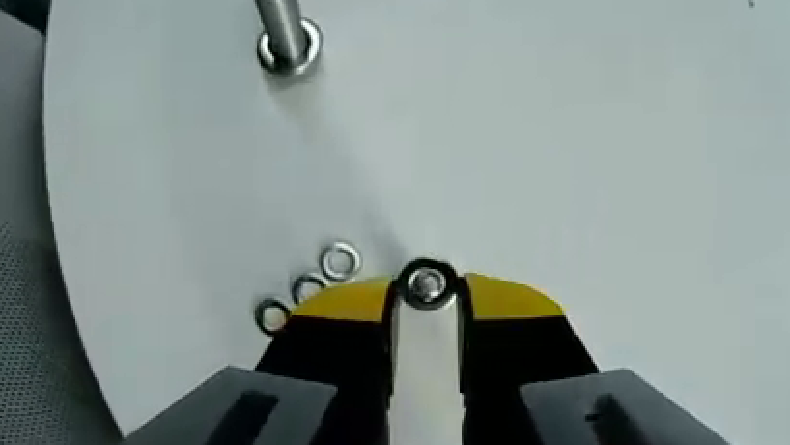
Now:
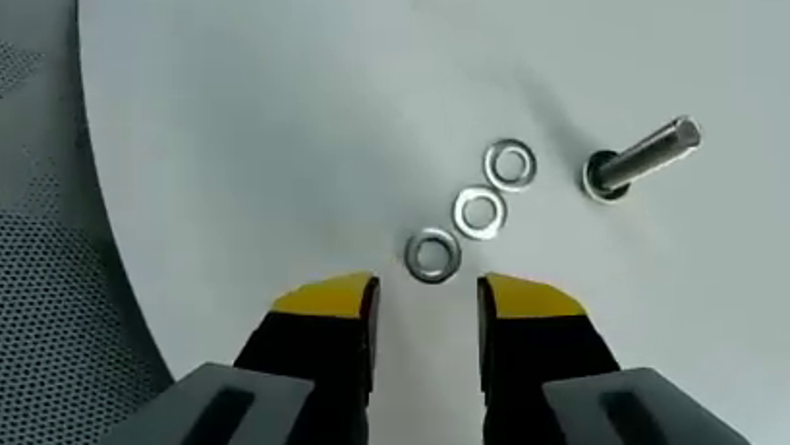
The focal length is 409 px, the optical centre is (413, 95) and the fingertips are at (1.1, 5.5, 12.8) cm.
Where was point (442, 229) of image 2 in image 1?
[285, 299]
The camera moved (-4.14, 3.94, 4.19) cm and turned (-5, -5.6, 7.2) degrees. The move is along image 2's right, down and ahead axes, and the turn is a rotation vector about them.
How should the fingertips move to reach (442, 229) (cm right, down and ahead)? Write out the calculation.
Same point in image 1: (285, 299)
Lens distortion: too large to triangulate
Depth ≈ 13.6 cm
Right of the camera ≈ 1.0 cm
Down from the camera ≈ 4.7 cm
From the fingertips = (right, down, depth) − fingertips = (1.0, 4.7, 13.6) − (1.1, 5.5, 12.8) = (-0.1, -0.8, 0.8) cm
Is that point where the fingertips would close? maybe
